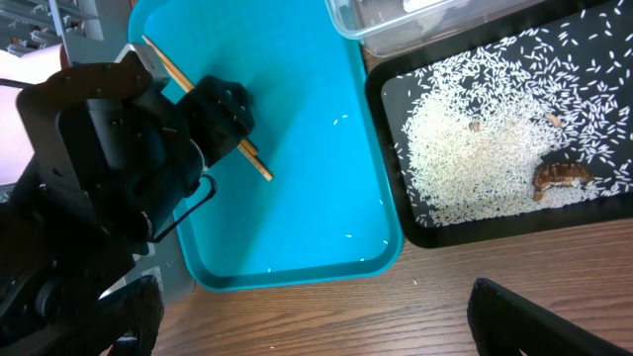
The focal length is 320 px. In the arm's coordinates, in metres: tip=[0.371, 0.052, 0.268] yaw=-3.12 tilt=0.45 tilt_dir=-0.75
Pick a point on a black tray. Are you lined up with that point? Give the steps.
Black tray: at (605, 209)
Where the gripper would land: (395, 180)
Offset right in the picture ≈ 0.180 m
Offset up in the picture ≈ -0.016 m
Picture right, in the arm's axes = (cos(yaw), sin(yaw)) = (cos(-3.12), sin(-3.12)) = (-1.000, -0.022)
Picture up, in the arm's axes = (-sin(yaw), cos(yaw)) = (0.022, -1.000)
Move = offset right × picture right + offset up × picture up = 0.180 × (-1.000, -0.022) + (-0.016) × (0.022, -1.000) = (-0.180, 0.012) m
New position = tip + move = (0.371, 0.052) + (-0.180, 0.012) = (0.191, 0.064) m
Distance to move = √((-0.180)² + 0.012²) = 0.180 m
Lined up (within 0.02 m)? 0.180 ≥ 0.02, so no
